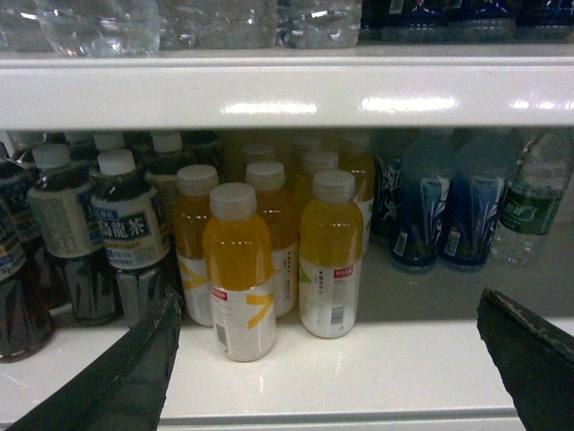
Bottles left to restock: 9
Input: The surface at (215,197) is how far from the camera? (in mm)
Output: The scene depth at the surface at (215,197) is 315 millimeters.
Input: In this picture, how far from the camera is the surface at (202,405)? (in mm)
Output: From the lens, the surface at (202,405) is about 345 millimeters away.
Input: Estimate the real-world distance between the surface at (512,22) and the green label at (529,208). (in mm)
Output: The surface at (512,22) and the green label at (529,208) are 237 millimeters apart.
Input: nearer the camera? the green label at (529,208) or the surface at (284,334)
Output: Of the green label at (529,208) and the surface at (284,334), the shallower in depth is the surface at (284,334).
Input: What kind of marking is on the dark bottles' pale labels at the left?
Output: They have large dark Chinese characters printed on them.
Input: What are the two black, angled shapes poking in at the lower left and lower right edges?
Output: The gripper's fingers
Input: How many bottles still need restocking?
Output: 9 bottles
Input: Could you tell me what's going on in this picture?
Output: A gripper reaches toward a white shelf stocked with bottled drinks, including dark, orange and clear ones.
